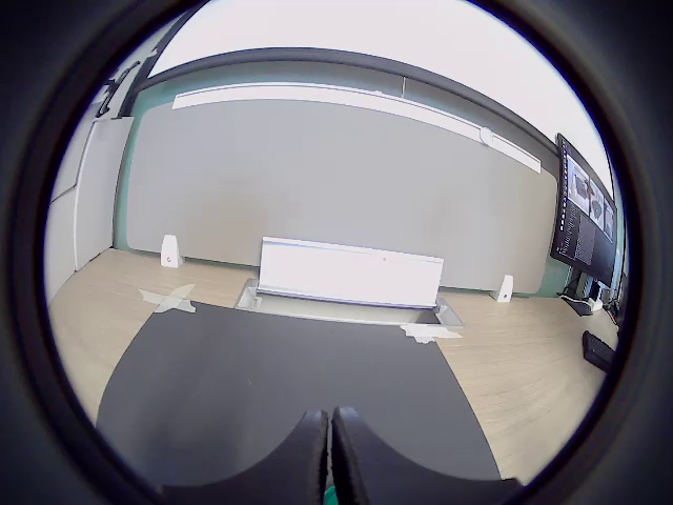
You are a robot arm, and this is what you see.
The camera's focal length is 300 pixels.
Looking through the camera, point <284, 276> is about 49.0cm away.
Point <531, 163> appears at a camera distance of 46.2cm.
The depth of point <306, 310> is 49.3cm.
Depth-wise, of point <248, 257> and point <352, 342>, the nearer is point <352, 342>.
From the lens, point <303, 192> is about 46.6cm away.
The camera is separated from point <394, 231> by 49.9cm.
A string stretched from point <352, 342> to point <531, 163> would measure 52.5cm.
